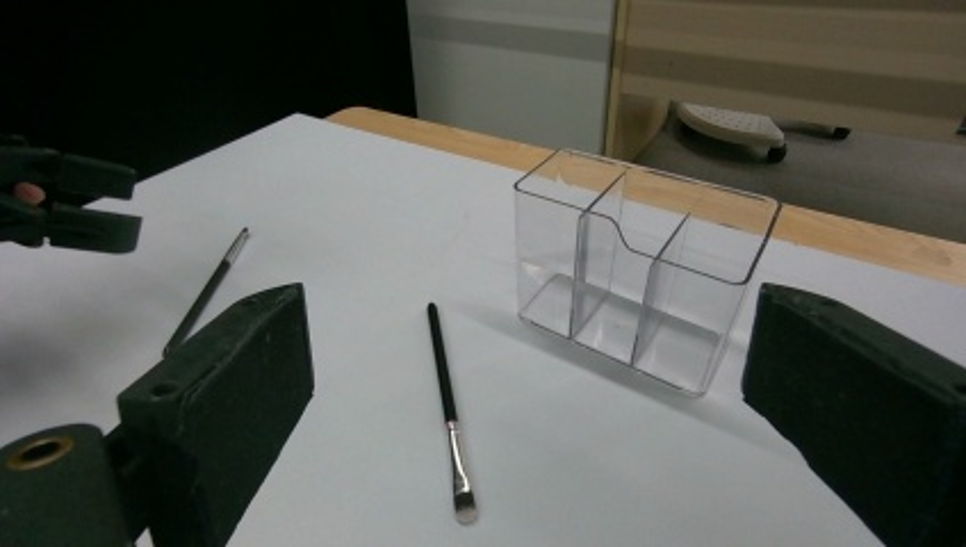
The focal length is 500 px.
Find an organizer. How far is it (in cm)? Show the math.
Pixel: (652, 272)
Edges: (516, 213), (739, 300)
Size in the image = sqrt((739 - 516)^2 + (300 - 213)^2) = 239 px
Real size ≈ 12.2 cm
Depth = focal length * real size / size in the image = 500 * 12.2 / 239 = 25.5 cm
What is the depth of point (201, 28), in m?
1.267
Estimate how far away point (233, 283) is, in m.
0.387
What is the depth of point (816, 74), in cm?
119.2
